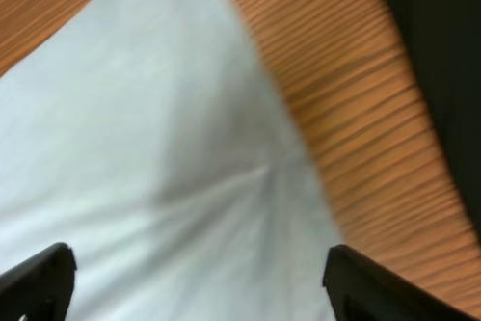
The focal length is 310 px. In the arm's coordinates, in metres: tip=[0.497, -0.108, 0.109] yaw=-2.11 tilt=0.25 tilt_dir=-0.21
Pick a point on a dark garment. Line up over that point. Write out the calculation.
Dark garment: at (449, 7)
Where the gripper would land: (214, 166)
Error right in the picture ≈ 0.130 m
Error up in the picture ≈ 0.095 m
Picture right, in the arm's axes = (cos(yaw), sin(yaw)) = (cos(-2.11), sin(-2.11)) = (-0.513, -0.858)
Picture up, in the arm's axes = (-sin(yaw), cos(yaw)) = (0.858, -0.513)
Move = error right × picture right + error up × picture up = 0.130 × (-0.513, -0.858) + 0.095 × (0.858, -0.513) = (0.015, -0.160) m
Goal = tip + move = (0.497, -0.108) + (0.015, -0.160) = (0.512, -0.268) m
Length of the move = √(0.015² + (-0.160)²) = 0.161 m
Already lined up (within 0.02 m)? 0.161 ≥ 0.02, so no
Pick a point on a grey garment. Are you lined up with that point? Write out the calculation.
Grey garment: at (123, 152)
Where the gripper would land: (214, 166)
Error right in the picture ≈ -0.061 m
Error up in the picture ≈ 0.007 m
Picture right, in the arm's axes = (cos(yaw), sin(yaw)) = (cos(-2.11), sin(-2.11)) = (-0.513, -0.858)
Picture up, in the arm's axes = (-sin(yaw), cos(yaw)) = (0.858, -0.513)
Move = error right × picture right + error up × picture up = -0.061 × (-0.513, -0.858) + 0.007 × (0.858, -0.513) = (0.037, 0.049) m
Goal = tip + move = (0.497, -0.108) + (0.037, 0.049) = (0.534, -0.059) m
Length of the move = √(0.037² + 0.049²) = 0.061 m
Lined up (within 0.02 m)? 0.061 ≥ 0.02, so no
